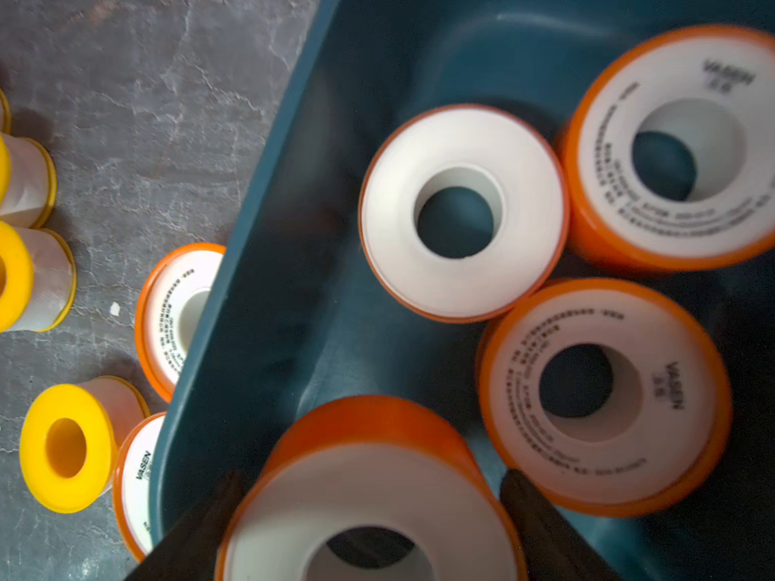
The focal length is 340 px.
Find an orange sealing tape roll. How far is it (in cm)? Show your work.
Pixel: (370, 463)
Endpoints: (242, 502), (498, 502)
Size in the image = 498 - 242 = 256 px
Real size ≈ 5.6 cm
Distance from the camera = focal length * real size / size in the image = 340 * 5.6 / 256 = 7.4 cm
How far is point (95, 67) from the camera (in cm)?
19.6
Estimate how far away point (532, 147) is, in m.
0.113
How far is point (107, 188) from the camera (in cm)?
19.3
